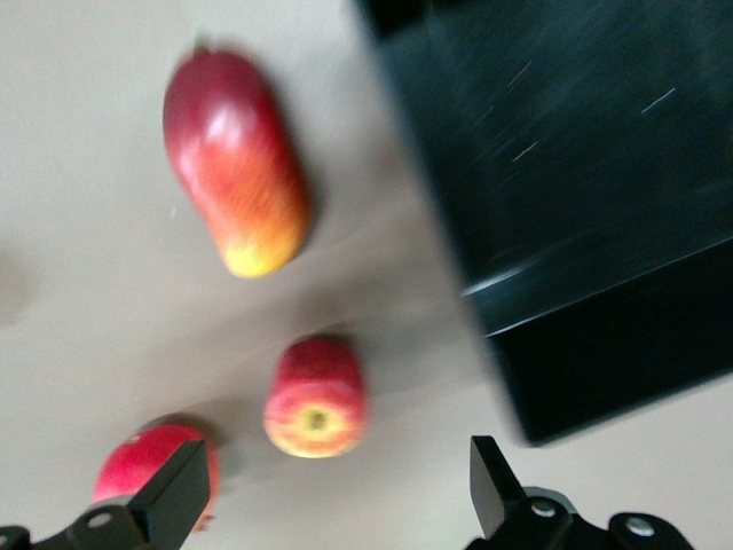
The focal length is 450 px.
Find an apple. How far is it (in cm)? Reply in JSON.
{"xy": [316, 406], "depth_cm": 27.1}
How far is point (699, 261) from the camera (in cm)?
30.5
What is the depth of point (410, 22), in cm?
24.3
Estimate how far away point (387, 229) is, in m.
0.290
